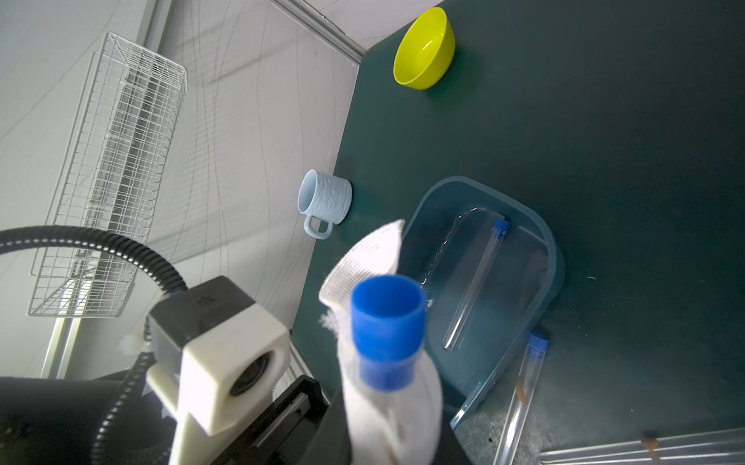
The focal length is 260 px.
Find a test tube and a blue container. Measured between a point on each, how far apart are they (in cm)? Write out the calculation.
Test tube: at (500, 226), depth ≈ 29.9 cm
Blue container: at (459, 210), depth ≈ 34.0 cm
Offset across the image ≈ 4.0 cm
Depth offset = 34.0 - 29.9 = 4.1 cm
Distance = √(offset across the image² + depth offset²) = √(4.0² + 4.1²) = 5.7 cm
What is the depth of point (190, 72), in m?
0.517
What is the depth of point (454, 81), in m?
0.417
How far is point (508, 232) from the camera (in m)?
0.293
